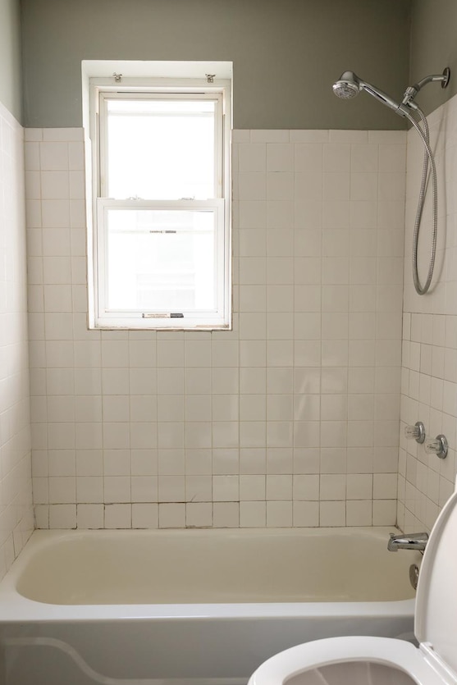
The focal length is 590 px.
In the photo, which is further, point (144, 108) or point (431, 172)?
point (144, 108)

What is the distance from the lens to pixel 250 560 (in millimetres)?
2400

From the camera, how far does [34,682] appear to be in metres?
1.79

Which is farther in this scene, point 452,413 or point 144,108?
point 144,108

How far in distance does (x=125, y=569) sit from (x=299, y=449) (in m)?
0.87

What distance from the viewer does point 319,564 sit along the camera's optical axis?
2.41 m

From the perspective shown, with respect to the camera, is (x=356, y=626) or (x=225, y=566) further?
(x=225, y=566)

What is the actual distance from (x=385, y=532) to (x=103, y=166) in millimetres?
1967

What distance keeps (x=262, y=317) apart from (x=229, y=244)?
352 mm

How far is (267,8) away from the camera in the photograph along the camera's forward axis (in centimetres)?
235

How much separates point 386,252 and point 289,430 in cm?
84

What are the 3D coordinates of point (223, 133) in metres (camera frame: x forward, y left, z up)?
(2.58, 0.02, 0.92)

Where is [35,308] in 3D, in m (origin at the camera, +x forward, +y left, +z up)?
(2.38, 0.79, 0.14)

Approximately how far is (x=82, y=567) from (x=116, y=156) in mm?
1749

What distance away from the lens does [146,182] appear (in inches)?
101

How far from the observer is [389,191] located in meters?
2.42

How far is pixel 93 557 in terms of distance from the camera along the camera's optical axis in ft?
7.80

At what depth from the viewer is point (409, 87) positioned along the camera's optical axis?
2.23m

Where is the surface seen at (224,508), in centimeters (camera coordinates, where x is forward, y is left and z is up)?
(246, 2, -70)

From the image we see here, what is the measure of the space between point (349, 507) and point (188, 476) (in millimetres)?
698

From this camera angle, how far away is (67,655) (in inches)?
70.7
